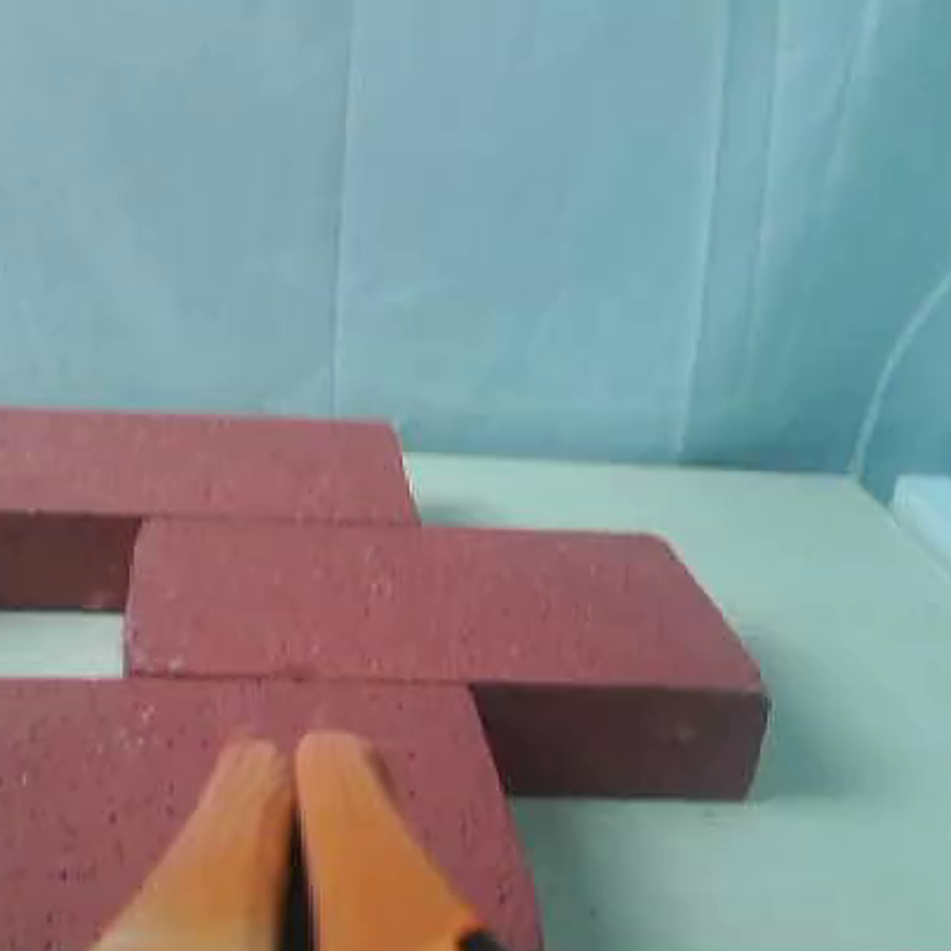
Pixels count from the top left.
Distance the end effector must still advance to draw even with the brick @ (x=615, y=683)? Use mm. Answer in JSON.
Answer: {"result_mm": 266}
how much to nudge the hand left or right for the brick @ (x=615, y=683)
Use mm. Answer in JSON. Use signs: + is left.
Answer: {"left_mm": -114}
